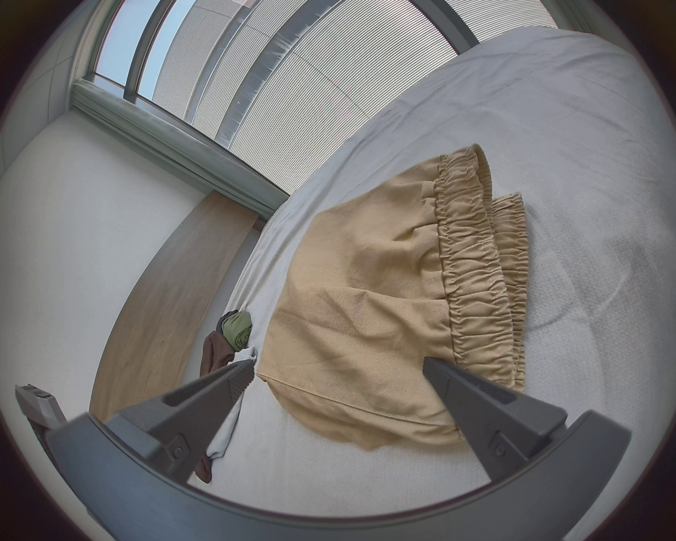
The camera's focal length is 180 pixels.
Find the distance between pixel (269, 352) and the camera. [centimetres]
Approximately 18.3 cm.
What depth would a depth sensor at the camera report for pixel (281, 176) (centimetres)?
Approximately 110.1 cm.
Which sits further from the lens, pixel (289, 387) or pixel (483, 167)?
Pixel (289, 387).
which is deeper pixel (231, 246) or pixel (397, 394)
Pixel (231, 246).
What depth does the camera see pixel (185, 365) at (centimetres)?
Approximately 61.9 cm.
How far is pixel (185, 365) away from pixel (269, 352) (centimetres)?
Approximately 82.9 cm.
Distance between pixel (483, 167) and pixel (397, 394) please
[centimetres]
Approximately 14.5 cm.
